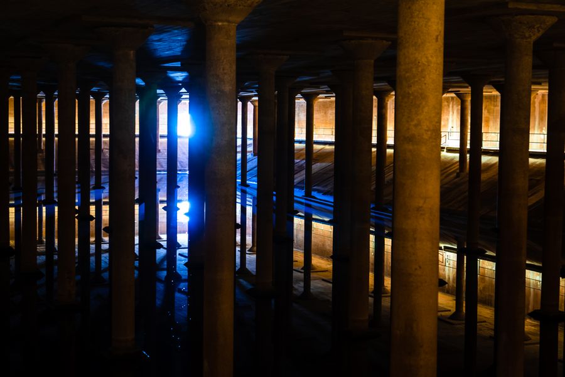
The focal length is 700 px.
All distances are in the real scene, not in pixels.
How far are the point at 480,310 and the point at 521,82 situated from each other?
874cm

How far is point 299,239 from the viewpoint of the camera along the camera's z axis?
2812cm

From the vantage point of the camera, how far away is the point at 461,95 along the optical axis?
29.1 m

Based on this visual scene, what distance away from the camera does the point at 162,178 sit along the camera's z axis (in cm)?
4416

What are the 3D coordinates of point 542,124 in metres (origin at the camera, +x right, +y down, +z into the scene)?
(11.19, -2.76, 29.97)

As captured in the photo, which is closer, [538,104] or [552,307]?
[552,307]

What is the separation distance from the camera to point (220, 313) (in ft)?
30.5

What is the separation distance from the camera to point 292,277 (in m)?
19.6

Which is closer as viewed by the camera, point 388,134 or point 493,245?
point 493,245

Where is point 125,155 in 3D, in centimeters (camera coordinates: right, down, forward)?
(-265, -56, 1170)

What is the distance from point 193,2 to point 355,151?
6038 mm

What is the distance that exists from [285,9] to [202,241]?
398 inches

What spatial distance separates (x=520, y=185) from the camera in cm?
1145

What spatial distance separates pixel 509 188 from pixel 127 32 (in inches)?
272

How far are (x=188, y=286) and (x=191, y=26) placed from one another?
25.3 ft

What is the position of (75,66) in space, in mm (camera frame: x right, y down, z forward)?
(-4322, -2550, 14477)

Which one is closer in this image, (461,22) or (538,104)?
(461,22)

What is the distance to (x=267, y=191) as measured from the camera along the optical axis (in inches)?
659

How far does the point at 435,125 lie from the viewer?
568cm

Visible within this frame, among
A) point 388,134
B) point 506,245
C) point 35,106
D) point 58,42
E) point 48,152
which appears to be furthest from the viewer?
point 388,134

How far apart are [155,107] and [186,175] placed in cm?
2316

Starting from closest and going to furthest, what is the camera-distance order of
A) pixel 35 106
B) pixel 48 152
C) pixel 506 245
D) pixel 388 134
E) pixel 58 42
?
pixel 506 245 → pixel 58 42 → pixel 35 106 → pixel 48 152 → pixel 388 134

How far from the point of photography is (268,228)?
652 inches
